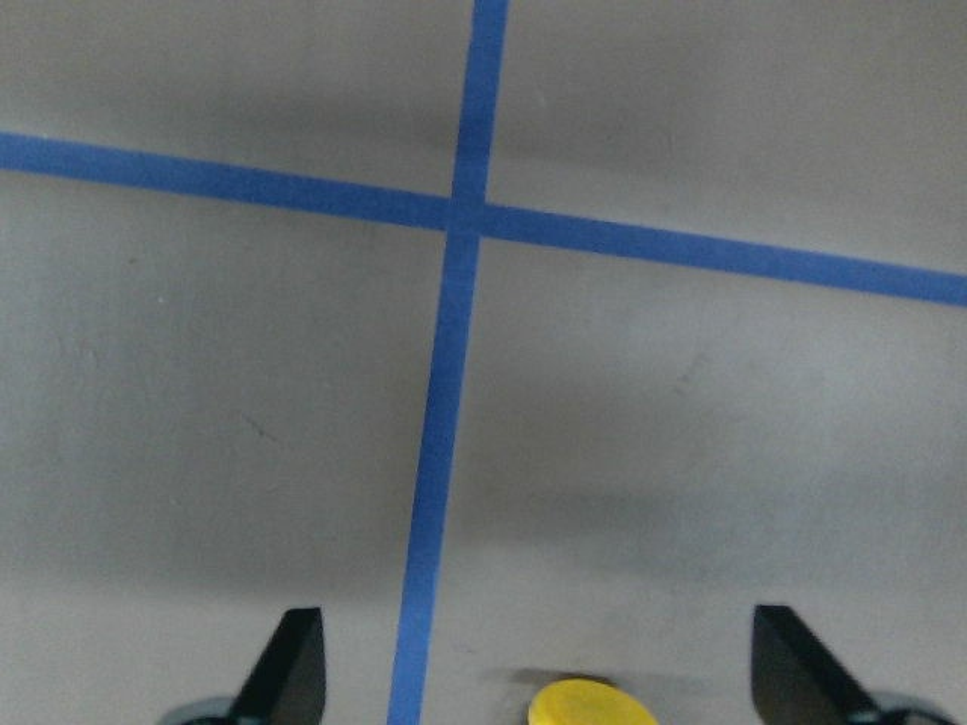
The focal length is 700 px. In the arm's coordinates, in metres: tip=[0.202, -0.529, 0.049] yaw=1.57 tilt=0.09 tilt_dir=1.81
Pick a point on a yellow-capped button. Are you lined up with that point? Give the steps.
Yellow-capped button: at (568, 701)
Going straight down, the gripper lands at: (512, 540)
Offset right in the picture ≈ 0.015 m
Offset up in the picture ≈ -0.044 m
Picture right, in the arm's axes = (cos(yaw), sin(yaw)) = (cos(1.57), sin(1.57)) = (0.001, 1.000)
Picture up, in the arm's axes = (-sin(yaw), cos(yaw)) = (-1.000, 0.001)
Move = offset right × picture right + offset up × picture up = 0.015 × (0.001, 1.000) + (-0.044) × (-1.000, 0.001) = (0.044, 0.015) m
Goal = tip + move = (0.202, -0.529) + (0.044, 0.015) = (0.246, -0.514) m
Distance to move = √(0.044² + 0.015²) = 0.046 m
Lined up (within 0.02 m)? 0.046 ≥ 0.02, so no
